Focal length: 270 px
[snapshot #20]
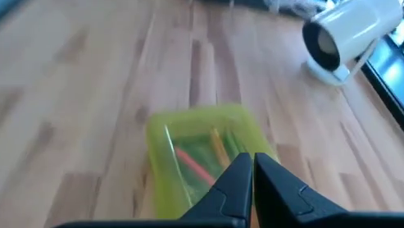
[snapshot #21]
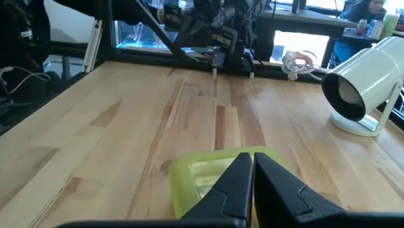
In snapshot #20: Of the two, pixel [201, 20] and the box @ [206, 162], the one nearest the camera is the box @ [206, 162].
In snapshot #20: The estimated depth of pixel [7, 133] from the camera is 0.33 m.
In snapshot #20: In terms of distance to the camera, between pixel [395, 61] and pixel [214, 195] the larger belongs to pixel [395, 61].
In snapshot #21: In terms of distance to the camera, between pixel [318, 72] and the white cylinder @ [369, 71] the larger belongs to pixel [318, 72].
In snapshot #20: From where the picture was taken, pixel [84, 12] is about 0.53 m away.
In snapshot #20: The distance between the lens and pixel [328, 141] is 0.41 m.
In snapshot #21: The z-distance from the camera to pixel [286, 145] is 0.45 m.
